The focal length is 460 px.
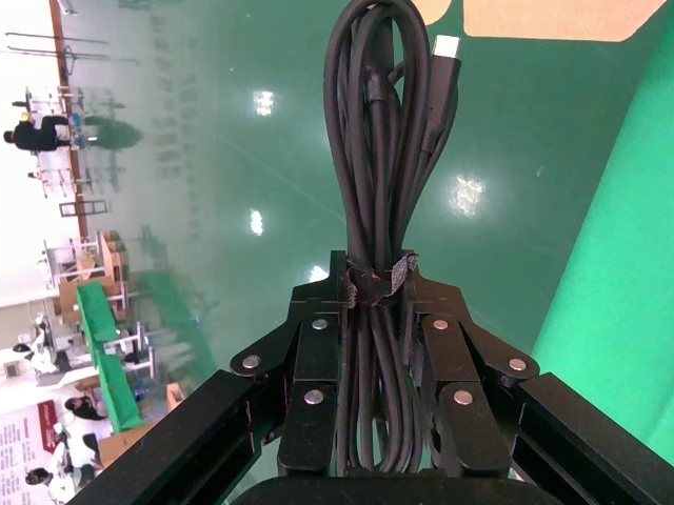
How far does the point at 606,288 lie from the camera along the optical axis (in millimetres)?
408

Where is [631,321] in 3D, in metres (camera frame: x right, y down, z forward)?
(0.259, 0.061, 0.394)

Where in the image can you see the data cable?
[382,158]

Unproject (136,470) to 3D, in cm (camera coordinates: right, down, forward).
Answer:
(-3.5, 3.8, 7.9)

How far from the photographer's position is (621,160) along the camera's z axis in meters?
0.378

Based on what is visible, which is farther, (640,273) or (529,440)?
(640,273)

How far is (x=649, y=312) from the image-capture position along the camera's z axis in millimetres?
381

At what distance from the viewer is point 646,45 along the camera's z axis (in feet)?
1.141

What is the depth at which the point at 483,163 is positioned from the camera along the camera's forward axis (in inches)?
19.22

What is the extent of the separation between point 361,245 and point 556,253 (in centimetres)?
36.0

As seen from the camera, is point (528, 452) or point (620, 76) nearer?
point (528, 452)

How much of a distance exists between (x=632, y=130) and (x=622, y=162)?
0.026 m

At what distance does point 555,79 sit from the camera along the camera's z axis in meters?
0.408

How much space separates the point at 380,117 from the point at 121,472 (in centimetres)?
10.9

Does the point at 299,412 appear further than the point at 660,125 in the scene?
No

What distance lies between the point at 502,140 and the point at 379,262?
0.374 meters

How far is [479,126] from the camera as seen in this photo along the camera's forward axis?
48.2 centimetres

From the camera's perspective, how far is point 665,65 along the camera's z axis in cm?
34.0

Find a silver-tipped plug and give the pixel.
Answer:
(448,48)
